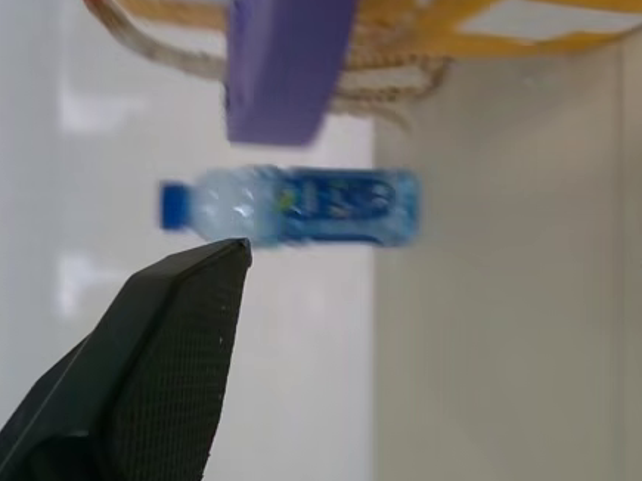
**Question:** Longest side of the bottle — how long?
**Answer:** 8.0 in

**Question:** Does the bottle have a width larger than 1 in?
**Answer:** Yes

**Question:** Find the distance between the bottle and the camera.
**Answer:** 18.4 in

